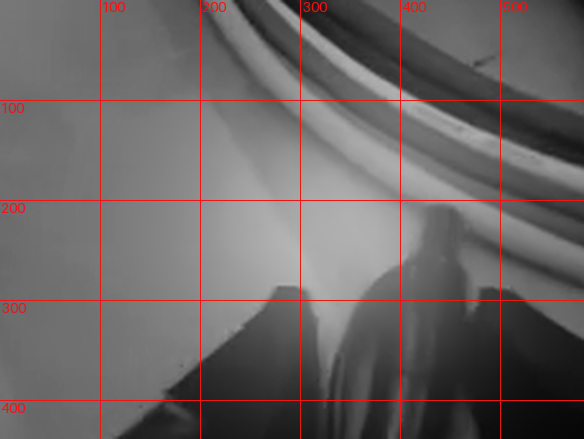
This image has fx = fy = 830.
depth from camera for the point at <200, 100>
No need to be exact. 5 inches.
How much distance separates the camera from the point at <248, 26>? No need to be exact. 5 inches.
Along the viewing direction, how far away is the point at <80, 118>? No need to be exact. 5 inches.
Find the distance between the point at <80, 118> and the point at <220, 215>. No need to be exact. 1 inch.
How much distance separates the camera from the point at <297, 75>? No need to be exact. 5 inches.
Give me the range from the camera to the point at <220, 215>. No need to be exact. 4 inches.
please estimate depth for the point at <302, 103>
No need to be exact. 5 inches.
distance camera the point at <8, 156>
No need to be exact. 4 inches.
